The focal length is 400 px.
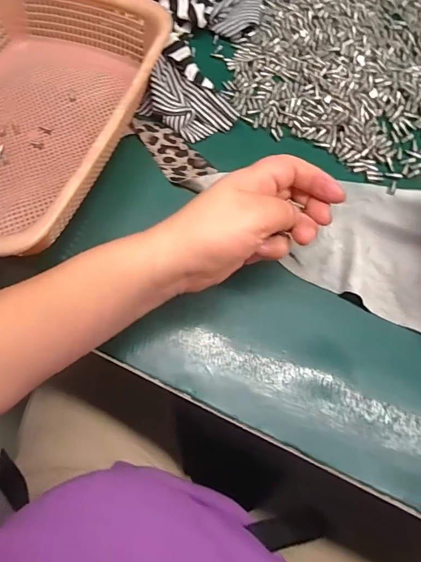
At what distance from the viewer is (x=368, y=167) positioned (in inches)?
15.11

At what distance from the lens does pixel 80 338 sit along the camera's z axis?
0.267 m

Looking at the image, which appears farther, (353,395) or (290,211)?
(353,395)

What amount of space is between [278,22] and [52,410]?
20.70 inches

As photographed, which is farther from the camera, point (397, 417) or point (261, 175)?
point (397, 417)

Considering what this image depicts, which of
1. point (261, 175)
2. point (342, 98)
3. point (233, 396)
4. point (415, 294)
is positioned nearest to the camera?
point (261, 175)

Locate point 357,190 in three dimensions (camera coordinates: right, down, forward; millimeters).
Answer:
(127, -86, 374)

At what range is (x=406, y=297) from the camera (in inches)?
13.79

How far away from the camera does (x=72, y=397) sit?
1.683 feet

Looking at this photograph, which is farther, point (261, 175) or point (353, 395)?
point (353, 395)

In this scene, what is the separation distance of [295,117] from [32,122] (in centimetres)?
26.7

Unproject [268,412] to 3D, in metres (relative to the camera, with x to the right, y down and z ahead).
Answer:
(0.036, 0.086, 0.319)

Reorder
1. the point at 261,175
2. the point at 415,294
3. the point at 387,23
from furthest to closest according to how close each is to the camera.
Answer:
the point at 387,23 > the point at 415,294 > the point at 261,175

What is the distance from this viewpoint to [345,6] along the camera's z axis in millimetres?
433

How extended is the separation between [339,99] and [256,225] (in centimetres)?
23.9

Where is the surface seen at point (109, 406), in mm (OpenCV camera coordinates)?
(-128, 144, 518)

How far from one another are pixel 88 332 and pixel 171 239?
3.29 inches

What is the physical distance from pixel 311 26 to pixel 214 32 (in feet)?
0.359

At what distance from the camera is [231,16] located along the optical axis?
0.410m

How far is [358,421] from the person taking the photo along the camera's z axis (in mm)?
322

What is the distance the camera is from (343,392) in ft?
1.071

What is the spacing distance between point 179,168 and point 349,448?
0.247 meters

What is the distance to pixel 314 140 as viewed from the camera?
0.390 m
